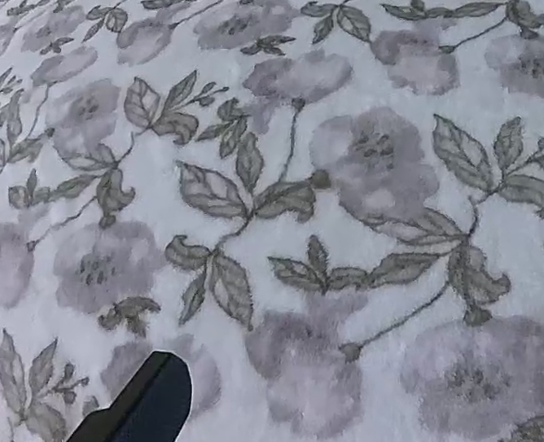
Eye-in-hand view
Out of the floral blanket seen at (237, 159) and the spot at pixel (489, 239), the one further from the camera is the floral blanket seen at (237, 159).
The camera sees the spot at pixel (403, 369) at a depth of 21.4 cm.
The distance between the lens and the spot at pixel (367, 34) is 31.6 cm.
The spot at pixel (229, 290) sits 25.5 cm from the camera.
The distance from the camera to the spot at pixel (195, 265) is 26.7 cm.
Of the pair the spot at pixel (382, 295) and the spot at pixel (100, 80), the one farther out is the spot at pixel (100, 80).
